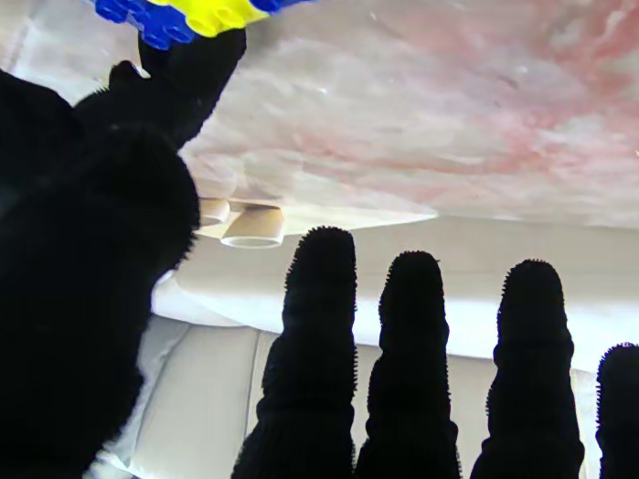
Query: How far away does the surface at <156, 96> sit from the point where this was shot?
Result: It's 0.189 m away.
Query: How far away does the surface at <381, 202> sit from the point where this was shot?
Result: It's 0.517 m away.
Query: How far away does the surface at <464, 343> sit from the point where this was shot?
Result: It's 0.446 m away.
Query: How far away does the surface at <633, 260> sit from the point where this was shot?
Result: It's 0.366 m away.
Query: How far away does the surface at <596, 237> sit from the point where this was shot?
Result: It's 0.386 m away.
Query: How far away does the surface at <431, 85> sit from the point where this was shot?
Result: It's 0.252 m away.
